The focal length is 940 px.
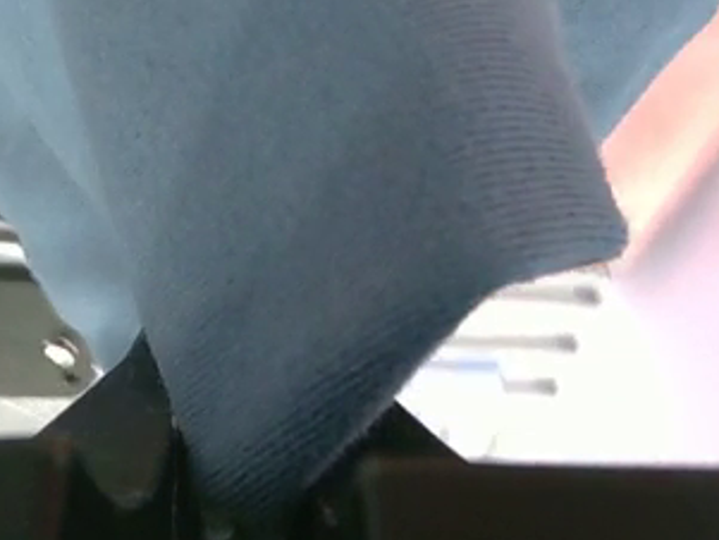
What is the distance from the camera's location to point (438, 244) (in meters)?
0.082

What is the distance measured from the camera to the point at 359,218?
84 mm

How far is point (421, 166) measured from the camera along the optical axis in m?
0.084

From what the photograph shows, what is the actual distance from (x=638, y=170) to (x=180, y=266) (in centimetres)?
25.3

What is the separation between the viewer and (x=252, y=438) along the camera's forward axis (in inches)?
3.28

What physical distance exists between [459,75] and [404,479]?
53 mm

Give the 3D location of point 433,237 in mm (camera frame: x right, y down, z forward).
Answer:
(6, -3, 82)

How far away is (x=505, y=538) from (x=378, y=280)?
0.050m

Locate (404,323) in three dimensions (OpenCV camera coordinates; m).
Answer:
(0.004, 0.004, 0.082)

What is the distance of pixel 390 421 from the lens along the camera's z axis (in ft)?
0.290

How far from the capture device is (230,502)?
8.5cm

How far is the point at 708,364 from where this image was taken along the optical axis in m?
0.350

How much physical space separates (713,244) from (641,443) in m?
0.091

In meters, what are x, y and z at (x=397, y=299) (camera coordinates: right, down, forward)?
(0.003, 0.002, 0.082)

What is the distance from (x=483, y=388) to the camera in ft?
1.501

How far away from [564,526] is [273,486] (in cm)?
5.2

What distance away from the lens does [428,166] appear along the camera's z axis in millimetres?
84

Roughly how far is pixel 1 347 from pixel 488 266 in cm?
34.7
